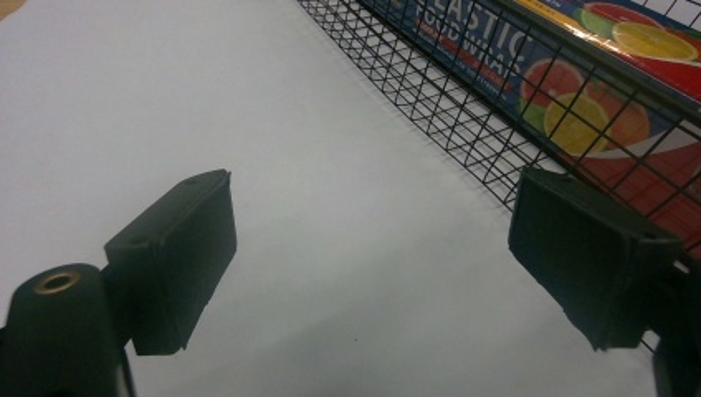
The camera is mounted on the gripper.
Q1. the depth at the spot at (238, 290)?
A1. The camera is 13.4 cm from the spot at (238, 290).

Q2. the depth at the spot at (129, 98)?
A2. The camera is 20.0 cm from the spot at (129, 98).

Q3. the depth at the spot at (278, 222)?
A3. The camera is 15.5 cm from the spot at (278, 222).

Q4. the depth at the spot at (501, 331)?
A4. The camera is 13.1 cm from the spot at (501, 331).

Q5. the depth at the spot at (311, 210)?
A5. The camera is 16.0 cm from the spot at (311, 210).

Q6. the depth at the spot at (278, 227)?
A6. The camera is 15.3 cm from the spot at (278, 227).

